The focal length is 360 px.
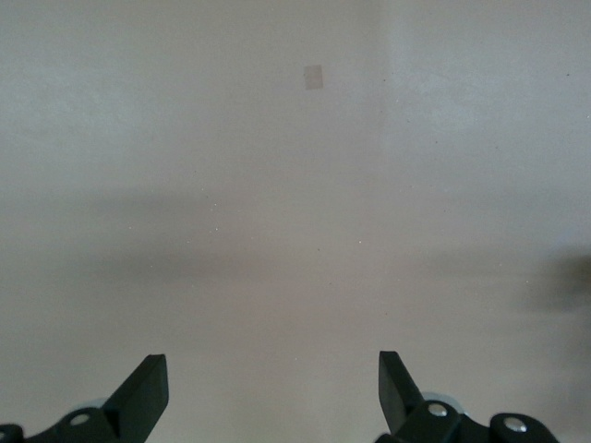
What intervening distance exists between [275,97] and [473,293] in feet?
1.37

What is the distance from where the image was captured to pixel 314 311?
557 millimetres

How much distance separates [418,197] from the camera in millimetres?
519

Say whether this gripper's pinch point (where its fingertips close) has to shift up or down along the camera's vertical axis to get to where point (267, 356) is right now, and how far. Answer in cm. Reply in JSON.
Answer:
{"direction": "down", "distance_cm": 14.9}

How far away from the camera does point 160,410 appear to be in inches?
5.58

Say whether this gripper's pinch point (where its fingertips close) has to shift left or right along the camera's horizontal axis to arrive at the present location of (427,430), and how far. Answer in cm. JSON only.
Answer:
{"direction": "right", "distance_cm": 4.5}

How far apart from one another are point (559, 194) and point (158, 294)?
2.026 ft

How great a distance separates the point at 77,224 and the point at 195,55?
298 millimetres

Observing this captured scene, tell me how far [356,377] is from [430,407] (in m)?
0.52

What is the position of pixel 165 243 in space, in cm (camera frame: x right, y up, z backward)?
(-19.7, -2.6, -53.1)

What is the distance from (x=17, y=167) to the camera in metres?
0.51

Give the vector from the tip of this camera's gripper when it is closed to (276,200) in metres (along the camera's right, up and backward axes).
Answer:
(-0.021, 0.098, -0.354)

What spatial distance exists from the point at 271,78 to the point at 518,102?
34.3cm

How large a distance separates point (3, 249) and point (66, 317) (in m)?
0.14

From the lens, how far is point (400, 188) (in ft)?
1.69

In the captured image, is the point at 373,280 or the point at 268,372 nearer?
the point at 373,280

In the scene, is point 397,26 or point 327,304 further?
point 327,304

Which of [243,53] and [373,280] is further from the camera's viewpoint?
[373,280]

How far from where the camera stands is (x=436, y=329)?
566 millimetres

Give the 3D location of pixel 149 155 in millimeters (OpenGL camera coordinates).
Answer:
(-210, 99, -503)

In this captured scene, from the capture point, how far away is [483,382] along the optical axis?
58.8 centimetres

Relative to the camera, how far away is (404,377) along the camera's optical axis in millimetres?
125

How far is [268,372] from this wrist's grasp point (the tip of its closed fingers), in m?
0.46

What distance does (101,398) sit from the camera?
1.933 ft

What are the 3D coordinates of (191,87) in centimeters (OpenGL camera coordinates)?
(-14.5, 18.7, -48.3)
